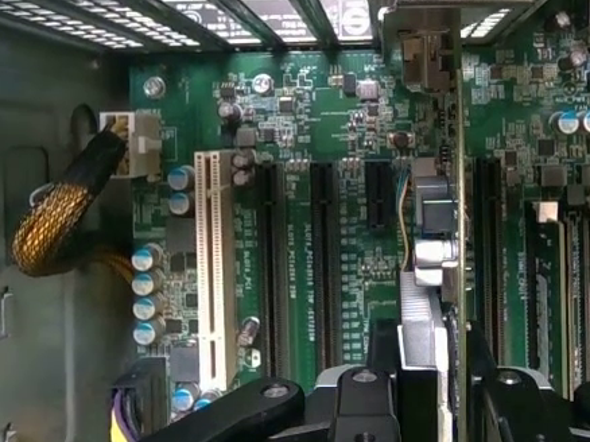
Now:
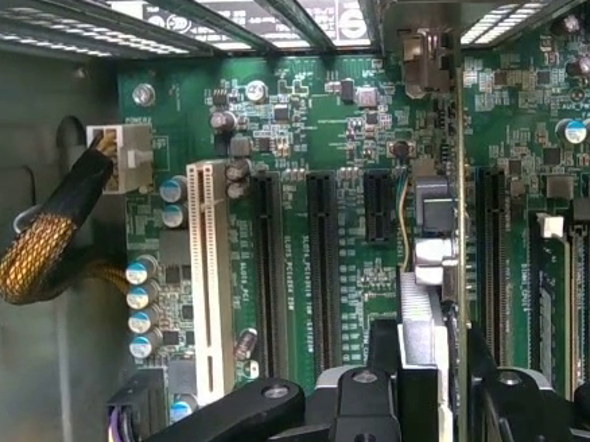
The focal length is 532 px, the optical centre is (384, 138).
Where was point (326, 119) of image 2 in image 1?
[329, 111]
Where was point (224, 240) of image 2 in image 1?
[228, 228]
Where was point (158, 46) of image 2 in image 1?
[171, 35]
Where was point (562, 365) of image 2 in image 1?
[559, 354]
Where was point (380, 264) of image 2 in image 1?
[380, 253]
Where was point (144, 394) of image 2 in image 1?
[147, 379]
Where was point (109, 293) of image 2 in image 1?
[115, 280]
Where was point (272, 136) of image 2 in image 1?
[277, 128]
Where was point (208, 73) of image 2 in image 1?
[216, 67]
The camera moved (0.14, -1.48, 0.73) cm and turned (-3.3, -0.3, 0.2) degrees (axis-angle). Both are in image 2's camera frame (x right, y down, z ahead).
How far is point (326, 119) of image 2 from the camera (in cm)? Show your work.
Same point in image 1: (329, 111)
Lens distortion: small
Without the rotation = (329, 111) rotated by (3.3, 0.3, -0.2) degrees = (331, 80)
Parallax in y = 80 - 119 = -39 px
Pixels from centre = 80 - 138 = -58 px
Depth = (focal length * move down - pixels from centre * move ahead) / parallax = (532 * (-1.48) - (-58) * 0.73) / (-39) = (-787.36 - (-42.34)) / (-39) = -745.02 / (-39) = 19.1 cm
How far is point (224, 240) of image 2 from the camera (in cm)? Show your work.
Same point in image 1: (228, 228)
Lens distortion: small
Without the rotation = (228, 228) rotated by (3.3, 0.3, -0.2) degrees = (233, 197)
Parallax in y = 197 - 240 = -43 px
Pixels from centre = 197 - 138 = 59 px
Depth = (focal length * move down - pixels from centre * move ahead) / parallax = (532 * (-1.48) - 59 * 0.73) / (-43) = (-787.36 - 43.07) / (-43) = -830.43 / (-43) = 19.3 cm
